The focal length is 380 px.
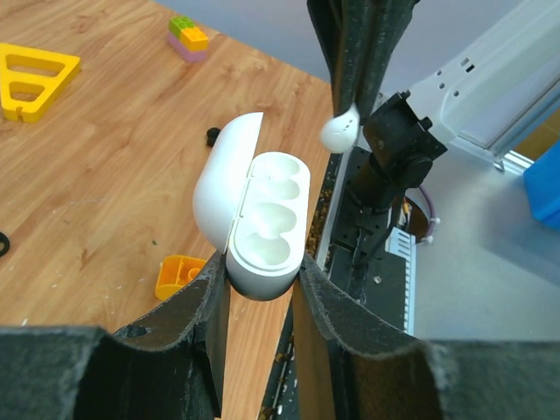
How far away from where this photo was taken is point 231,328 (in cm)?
35.9

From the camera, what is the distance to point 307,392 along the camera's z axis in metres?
0.093

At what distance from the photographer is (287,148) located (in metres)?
0.553

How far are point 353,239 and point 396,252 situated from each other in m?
0.066

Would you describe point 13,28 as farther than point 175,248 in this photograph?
Yes

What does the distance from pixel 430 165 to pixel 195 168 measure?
10.94 inches

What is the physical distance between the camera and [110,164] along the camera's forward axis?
0.427 metres

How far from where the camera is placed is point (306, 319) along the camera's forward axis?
0.096m

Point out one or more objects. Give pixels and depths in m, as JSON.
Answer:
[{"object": "case", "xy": [267, 220], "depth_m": 0.123}, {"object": "lid", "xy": [224, 179], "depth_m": 0.114}]

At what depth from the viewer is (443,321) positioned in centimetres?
45.2

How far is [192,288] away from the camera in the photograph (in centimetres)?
10.1

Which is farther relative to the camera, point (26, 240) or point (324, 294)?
point (26, 240)

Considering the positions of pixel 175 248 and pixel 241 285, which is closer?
pixel 241 285

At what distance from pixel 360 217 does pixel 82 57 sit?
44.4cm

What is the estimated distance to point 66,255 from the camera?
34.6cm

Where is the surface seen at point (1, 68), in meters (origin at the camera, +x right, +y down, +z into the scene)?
(-0.333, -0.169, 0.437)

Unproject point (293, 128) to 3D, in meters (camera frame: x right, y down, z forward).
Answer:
(0.020, -0.126, 0.585)

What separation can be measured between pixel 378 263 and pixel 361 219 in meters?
0.064
